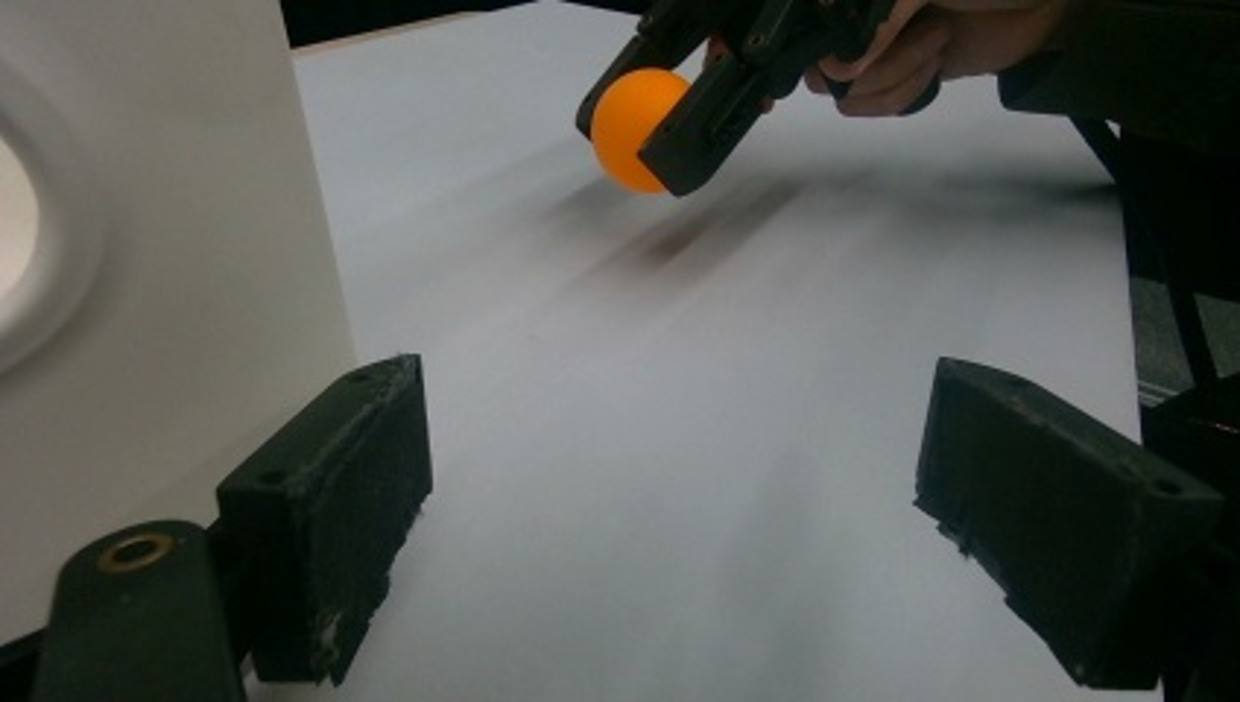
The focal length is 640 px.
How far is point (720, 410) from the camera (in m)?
0.18
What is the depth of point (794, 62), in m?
0.19
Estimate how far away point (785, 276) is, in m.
0.24
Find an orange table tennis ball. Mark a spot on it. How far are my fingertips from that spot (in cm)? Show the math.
Where the fingertips would meet: pixel (677, 387), depth ≈ 11.2 cm
Orange table tennis ball: pixel (639, 97), depth ≈ 20.5 cm
Forward = object depth - fingertip depth = 20.5 - 11.2 = 9.3 cm
Right of the fingertips ≈ -0.4 cm
Down from the fingertips ≈ -8.8 cm
Total distance = √(forward² + right² + down²) = √(9.3² + (-0.4)² + (-8.8)²) = 12.8 cm
